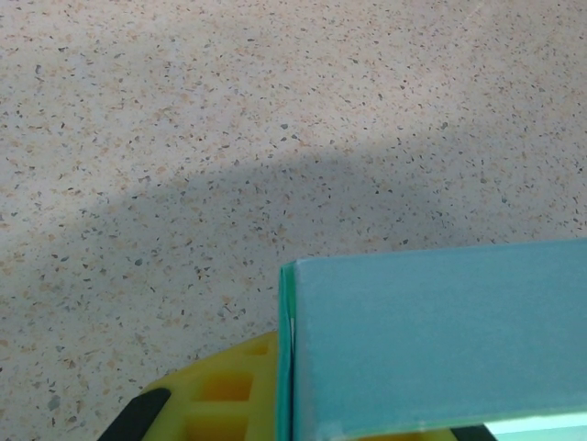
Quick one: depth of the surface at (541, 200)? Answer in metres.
0.228 m
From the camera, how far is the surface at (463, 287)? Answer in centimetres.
6.7 cm
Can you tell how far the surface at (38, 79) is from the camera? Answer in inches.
7.6 in
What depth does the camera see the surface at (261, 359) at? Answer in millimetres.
74 mm
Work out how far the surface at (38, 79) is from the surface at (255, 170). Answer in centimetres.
12.8 cm
